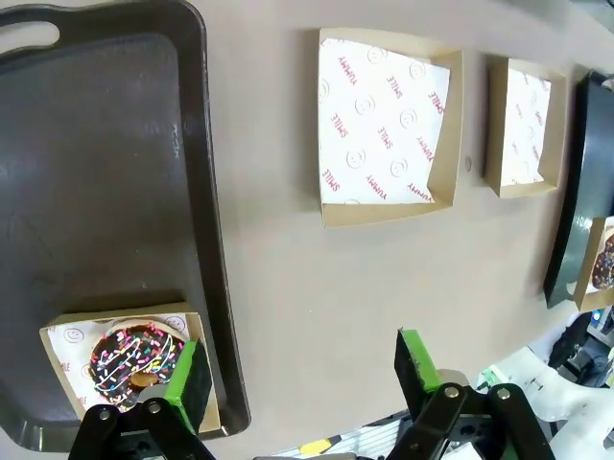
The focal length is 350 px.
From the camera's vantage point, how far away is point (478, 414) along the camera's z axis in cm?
8.9

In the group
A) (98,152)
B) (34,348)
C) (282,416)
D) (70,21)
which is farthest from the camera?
(282,416)

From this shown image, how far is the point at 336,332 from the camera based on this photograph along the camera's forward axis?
0.341m

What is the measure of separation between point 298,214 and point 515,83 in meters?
0.277

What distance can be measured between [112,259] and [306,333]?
0.190 m

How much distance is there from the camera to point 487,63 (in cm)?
28.8

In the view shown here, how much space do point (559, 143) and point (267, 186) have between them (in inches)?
14.47

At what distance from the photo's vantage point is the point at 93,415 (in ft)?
0.240

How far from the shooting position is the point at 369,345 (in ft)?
1.205

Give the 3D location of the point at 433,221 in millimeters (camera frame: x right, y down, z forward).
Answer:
(127, -13, 333)

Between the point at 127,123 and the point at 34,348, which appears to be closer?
the point at 127,123

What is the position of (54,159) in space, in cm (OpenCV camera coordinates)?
(-17.8, -5.3, 19.5)

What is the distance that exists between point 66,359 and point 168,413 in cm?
20.8

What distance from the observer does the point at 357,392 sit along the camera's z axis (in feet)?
1.290

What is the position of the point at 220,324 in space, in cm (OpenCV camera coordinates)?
(-7.2, 7.6, 27.9)

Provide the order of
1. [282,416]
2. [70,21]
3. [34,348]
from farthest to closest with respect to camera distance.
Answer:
1. [282,416]
2. [34,348]
3. [70,21]

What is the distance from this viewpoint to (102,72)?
18.8cm

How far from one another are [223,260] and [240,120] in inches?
3.97

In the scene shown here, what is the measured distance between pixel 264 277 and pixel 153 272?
92 millimetres

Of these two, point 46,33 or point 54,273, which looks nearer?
point 46,33

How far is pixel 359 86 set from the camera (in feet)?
0.844

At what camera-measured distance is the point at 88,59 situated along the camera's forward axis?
0.181m
